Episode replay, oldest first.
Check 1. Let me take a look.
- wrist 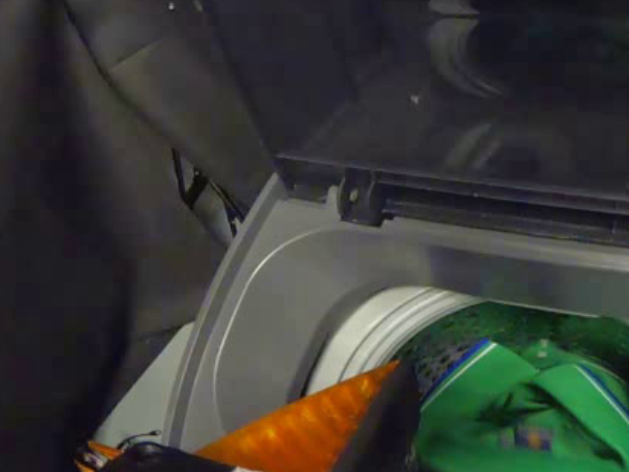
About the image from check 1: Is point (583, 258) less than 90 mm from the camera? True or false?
False
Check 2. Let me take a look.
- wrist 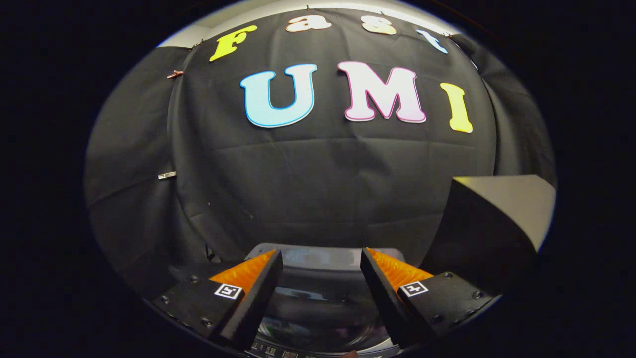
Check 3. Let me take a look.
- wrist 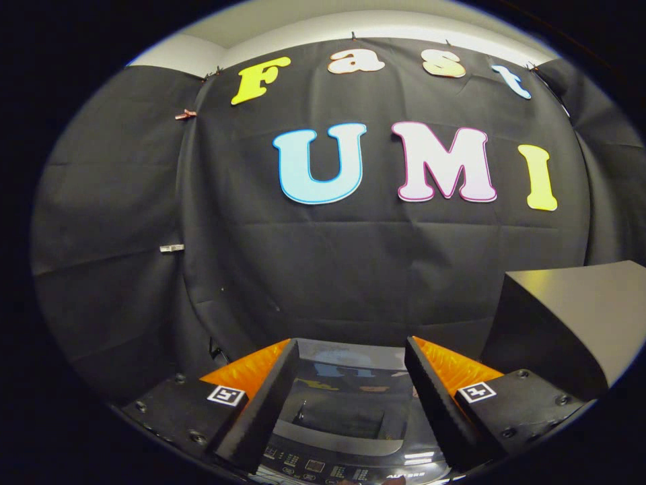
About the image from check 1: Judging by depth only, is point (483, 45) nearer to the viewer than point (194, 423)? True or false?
True
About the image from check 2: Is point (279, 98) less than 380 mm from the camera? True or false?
False
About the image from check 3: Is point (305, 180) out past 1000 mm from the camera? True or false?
False
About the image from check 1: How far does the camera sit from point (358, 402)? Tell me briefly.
Roughly 139 mm from the viewpoint.
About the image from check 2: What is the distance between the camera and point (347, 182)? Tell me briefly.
Around 627 mm.
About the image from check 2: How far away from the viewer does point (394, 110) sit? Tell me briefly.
It's roughly 535 mm from the lens.
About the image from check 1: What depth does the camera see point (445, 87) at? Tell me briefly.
Estimated at 205 mm.
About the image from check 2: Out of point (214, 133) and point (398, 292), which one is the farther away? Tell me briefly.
Looks like point (214, 133).
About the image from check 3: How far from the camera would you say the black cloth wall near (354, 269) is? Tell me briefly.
The camera is 703 mm from the black cloth wall near (354, 269).
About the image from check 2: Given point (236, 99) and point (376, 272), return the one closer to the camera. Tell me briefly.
Point (376, 272), by the look of it.
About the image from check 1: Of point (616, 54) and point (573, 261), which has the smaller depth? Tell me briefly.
Point (616, 54), I think.
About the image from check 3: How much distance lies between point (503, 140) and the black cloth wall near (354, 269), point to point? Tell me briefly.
roughly 798 mm
